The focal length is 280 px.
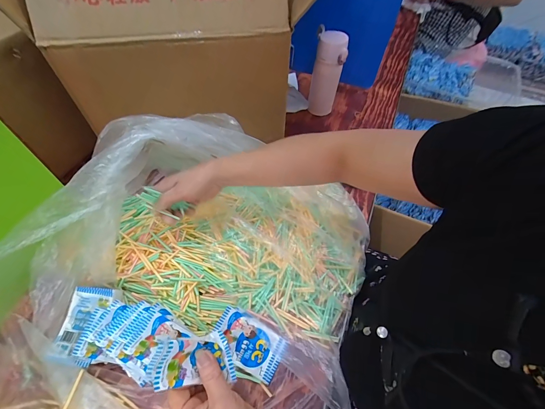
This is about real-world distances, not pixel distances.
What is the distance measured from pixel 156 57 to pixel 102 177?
0.221m

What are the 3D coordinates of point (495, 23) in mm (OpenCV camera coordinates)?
(882, -717, 1102)

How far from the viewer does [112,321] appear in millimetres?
416

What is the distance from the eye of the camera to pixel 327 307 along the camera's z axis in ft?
1.545

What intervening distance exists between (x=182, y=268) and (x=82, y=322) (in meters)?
0.165

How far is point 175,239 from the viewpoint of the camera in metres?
0.492

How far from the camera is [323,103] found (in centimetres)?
72.8

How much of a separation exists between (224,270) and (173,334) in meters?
0.123

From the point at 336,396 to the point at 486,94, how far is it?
129.6 cm

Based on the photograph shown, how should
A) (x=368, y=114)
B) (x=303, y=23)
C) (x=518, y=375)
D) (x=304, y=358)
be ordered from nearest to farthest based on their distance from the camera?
1. (x=518, y=375)
2. (x=304, y=358)
3. (x=303, y=23)
4. (x=368, y=114)

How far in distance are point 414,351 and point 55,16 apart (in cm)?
62.4

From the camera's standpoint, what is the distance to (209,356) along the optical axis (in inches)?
12.19

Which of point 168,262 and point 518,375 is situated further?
point 168,262

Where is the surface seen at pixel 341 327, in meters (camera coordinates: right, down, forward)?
(0.115, 0.205, 0.464)

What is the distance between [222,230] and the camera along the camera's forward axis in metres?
0.502

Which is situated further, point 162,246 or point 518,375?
point 162,246

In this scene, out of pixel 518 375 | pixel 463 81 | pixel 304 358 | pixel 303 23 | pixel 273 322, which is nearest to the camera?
pixel 518 375

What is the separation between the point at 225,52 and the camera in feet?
1.501

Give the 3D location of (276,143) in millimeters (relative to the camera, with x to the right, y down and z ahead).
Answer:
(6, -88, 400)

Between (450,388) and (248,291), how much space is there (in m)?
0.316

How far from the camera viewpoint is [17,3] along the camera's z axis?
1.309 ft

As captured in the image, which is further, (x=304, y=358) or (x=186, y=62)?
(x=186, y=62)

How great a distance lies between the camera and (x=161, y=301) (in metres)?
0.455
